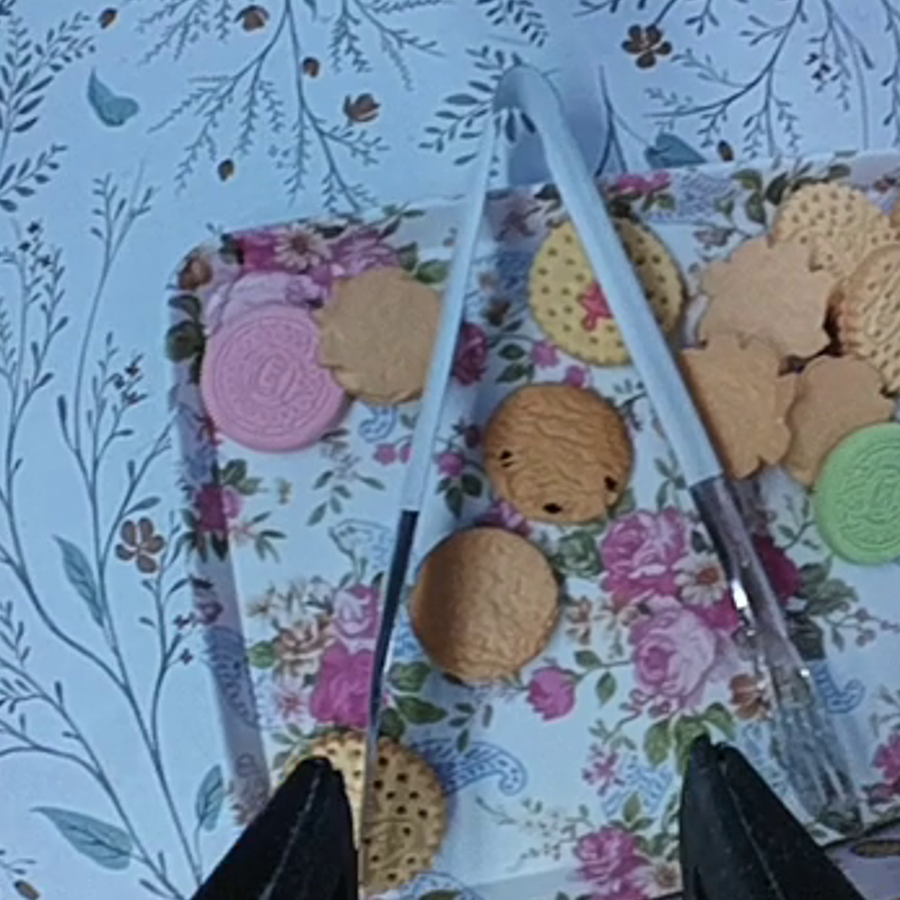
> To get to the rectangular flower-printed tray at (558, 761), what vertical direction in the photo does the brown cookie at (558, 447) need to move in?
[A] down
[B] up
[A] down
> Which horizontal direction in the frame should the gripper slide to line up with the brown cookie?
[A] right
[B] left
[A] right
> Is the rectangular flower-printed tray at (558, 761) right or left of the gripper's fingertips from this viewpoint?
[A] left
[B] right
[B] right
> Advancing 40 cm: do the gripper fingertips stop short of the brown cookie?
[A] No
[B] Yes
[A] No
